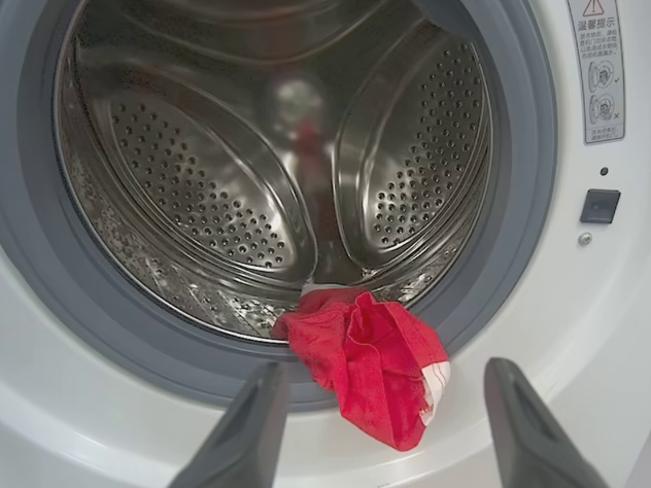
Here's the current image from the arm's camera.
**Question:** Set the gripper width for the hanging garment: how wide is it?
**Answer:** 3.0 inches

